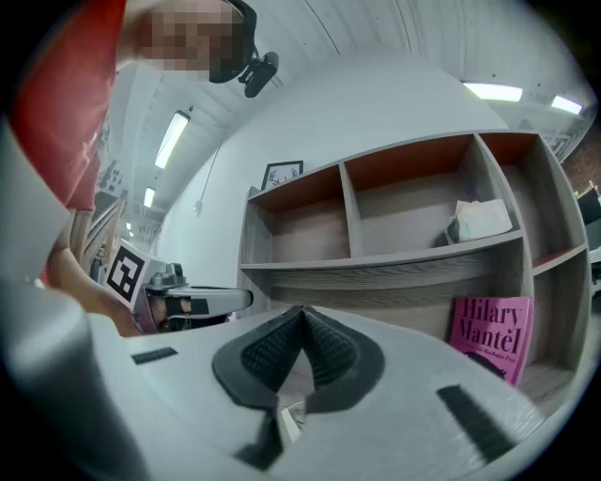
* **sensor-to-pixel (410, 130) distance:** 0.343 m
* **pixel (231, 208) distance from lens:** 0.787 m
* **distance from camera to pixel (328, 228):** 0.415 m
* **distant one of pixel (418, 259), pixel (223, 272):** pixel (223, 272)
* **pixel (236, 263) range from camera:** 0.638 m
